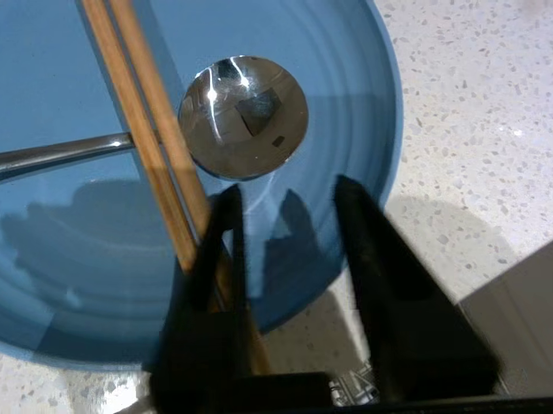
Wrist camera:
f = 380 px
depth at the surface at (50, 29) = 165 millimeters
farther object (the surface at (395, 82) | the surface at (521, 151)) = the surface at (521, 151)
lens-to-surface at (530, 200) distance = 179 millimeters
